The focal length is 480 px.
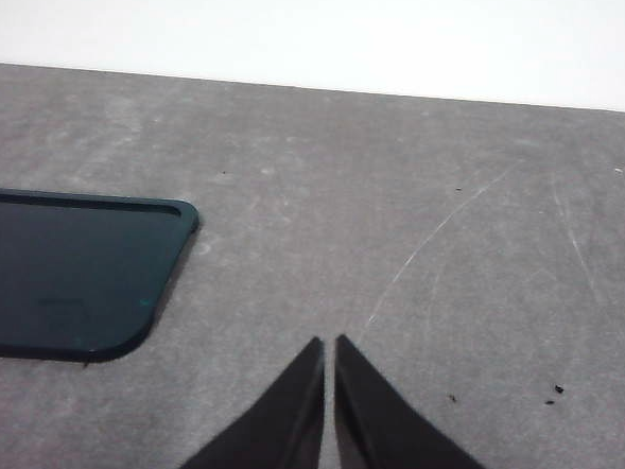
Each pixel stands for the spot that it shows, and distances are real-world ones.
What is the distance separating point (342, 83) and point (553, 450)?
54.9 centimetres

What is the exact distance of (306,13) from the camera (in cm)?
62.4

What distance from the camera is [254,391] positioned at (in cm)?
25.0

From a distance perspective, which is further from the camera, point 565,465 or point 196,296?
point 196,296

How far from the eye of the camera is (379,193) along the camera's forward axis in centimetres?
43.8

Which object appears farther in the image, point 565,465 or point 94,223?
point 94,223

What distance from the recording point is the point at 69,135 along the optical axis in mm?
498

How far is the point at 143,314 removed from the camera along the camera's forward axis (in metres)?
0.281

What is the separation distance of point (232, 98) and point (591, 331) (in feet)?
1.613

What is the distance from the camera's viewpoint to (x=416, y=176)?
473 mm

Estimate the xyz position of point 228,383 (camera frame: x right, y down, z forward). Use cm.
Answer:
(-4.4, 7.9, 25.3)

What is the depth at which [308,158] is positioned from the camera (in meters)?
0.490

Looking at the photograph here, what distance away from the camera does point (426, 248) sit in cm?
36.8

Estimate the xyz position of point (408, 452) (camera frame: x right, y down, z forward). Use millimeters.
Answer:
(14, 33, 72)

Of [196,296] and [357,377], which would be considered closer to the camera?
[357,377]

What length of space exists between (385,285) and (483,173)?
8.88 inches

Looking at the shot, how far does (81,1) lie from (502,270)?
0.613m

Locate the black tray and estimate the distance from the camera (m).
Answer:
[74, 272], 0.316 m
